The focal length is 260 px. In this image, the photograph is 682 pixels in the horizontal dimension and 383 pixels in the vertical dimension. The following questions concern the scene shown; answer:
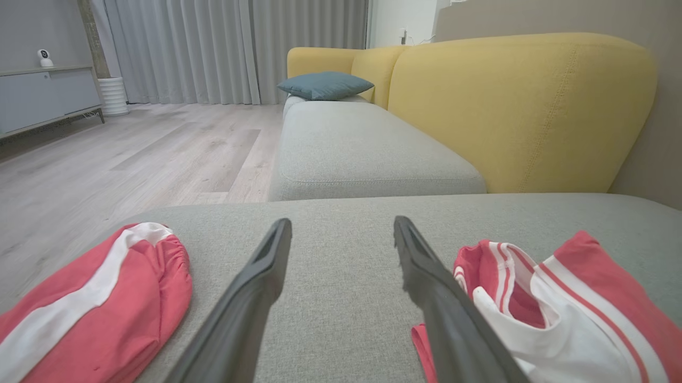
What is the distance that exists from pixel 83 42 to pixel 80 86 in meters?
0.724

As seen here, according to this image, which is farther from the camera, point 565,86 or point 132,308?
point 565,86

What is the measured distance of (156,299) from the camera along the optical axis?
21.7 centimetres

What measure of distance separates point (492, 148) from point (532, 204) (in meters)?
0.312

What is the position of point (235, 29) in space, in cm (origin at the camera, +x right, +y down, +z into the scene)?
(-126.7, -210.1, 306.9)

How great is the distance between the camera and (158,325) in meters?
0.205

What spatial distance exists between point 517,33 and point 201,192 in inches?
59.14

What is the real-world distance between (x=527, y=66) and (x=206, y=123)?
2530mm

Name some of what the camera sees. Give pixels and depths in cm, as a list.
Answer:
- blue pillow (325, 85): 159.5 cm
- yellow backrest (522, 106): 61.1 cm

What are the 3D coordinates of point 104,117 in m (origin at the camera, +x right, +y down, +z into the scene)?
(-2.408, -0.878, 2.545)

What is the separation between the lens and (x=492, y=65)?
2.357 feet

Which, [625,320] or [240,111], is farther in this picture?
[240,111]

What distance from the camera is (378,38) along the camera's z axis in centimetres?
275.2

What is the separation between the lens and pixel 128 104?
321.1cm

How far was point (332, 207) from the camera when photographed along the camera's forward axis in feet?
1.397

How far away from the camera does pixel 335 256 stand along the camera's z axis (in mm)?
305

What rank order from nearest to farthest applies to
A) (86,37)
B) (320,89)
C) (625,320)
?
(625,320) → (320,89) → (86,37)

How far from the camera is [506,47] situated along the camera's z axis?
0.695 m
